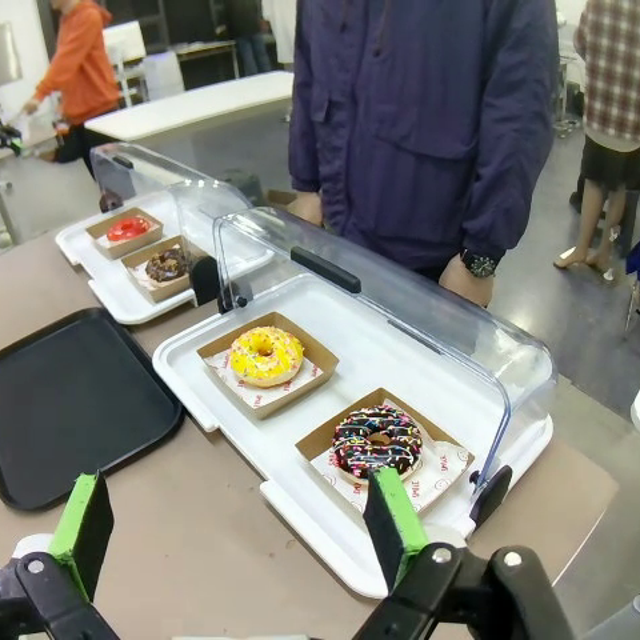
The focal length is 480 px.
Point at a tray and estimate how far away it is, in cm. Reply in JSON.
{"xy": [50, 396], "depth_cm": 63.5}
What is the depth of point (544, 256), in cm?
221.9
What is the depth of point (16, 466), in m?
0.54
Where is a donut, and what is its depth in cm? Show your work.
Pixel: (266, 359)
Edges: (231, 357), (303, 357)
Size in pixels = 303 - 231 = 72 px
Actual size ≈ 9.1 cm
Distance = focal length · actual size / size in pixels = 480 · 9.1 / 72 = 60.7 cm
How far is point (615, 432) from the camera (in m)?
1.31
